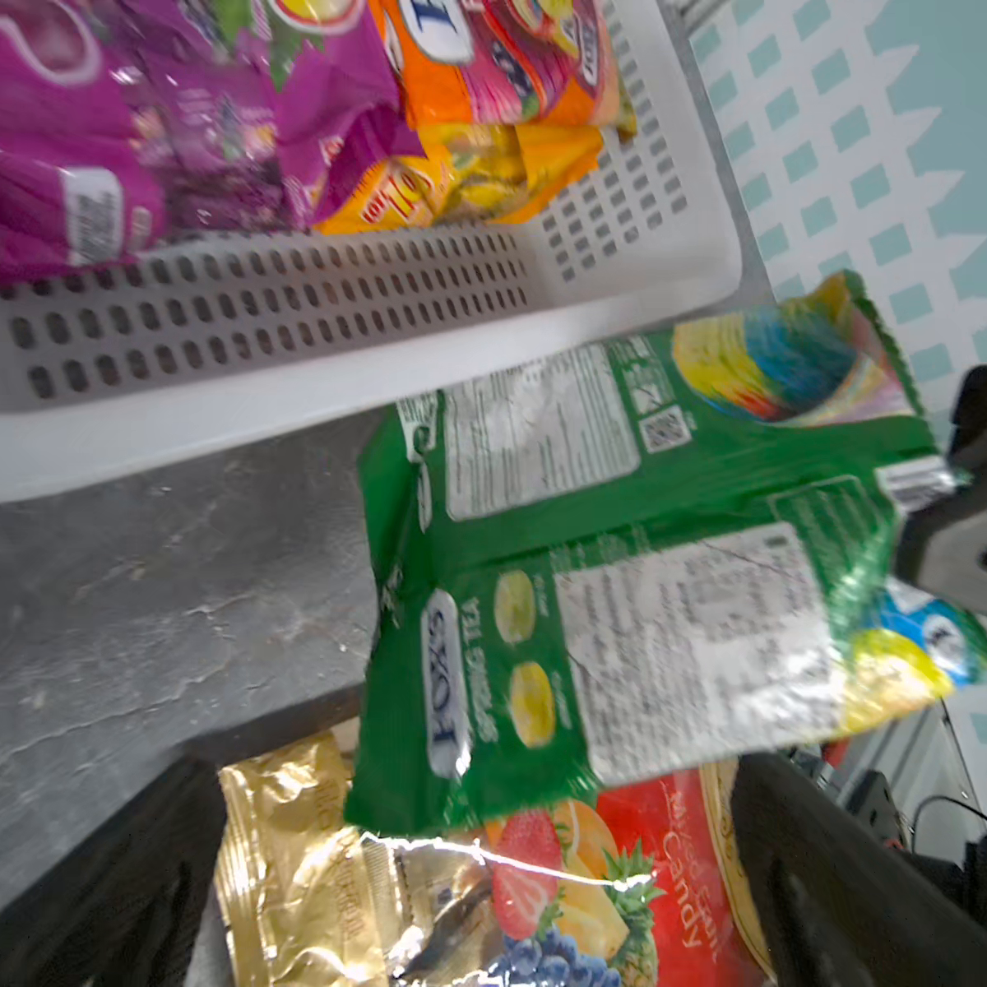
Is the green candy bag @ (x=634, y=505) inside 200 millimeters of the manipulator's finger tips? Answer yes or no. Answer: yes
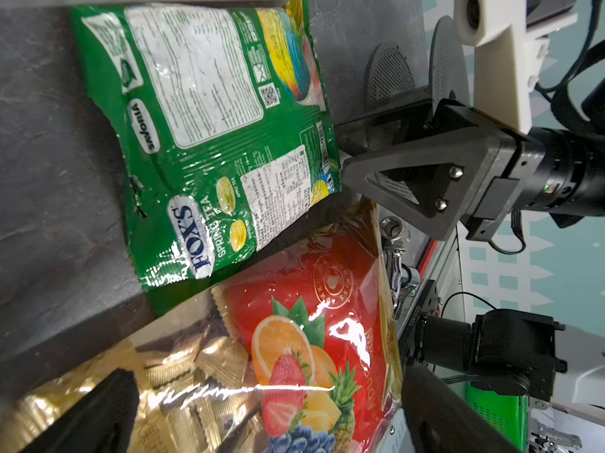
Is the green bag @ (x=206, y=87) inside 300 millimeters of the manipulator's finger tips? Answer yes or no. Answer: yes
